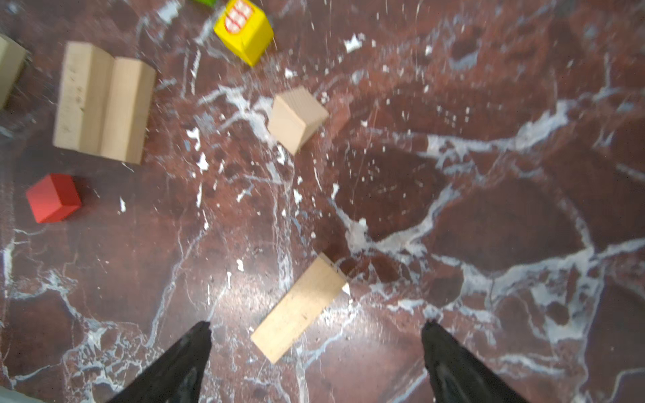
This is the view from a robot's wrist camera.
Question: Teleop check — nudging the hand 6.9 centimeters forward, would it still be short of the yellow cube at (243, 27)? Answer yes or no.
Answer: Yes

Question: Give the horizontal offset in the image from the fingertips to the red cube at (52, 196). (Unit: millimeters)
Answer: 219 millimeters to the left

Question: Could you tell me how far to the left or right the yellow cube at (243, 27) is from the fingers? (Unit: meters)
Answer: 0.047 meters to the left

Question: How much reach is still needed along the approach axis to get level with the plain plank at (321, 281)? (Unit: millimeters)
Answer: 53 millimeters

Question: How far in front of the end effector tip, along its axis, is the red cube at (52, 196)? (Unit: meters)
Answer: 0.114 meters

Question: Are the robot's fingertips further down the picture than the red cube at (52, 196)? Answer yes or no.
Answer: Yes

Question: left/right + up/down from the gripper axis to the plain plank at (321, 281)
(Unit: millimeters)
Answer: 7 millimeters to the right, 26 millimeters down

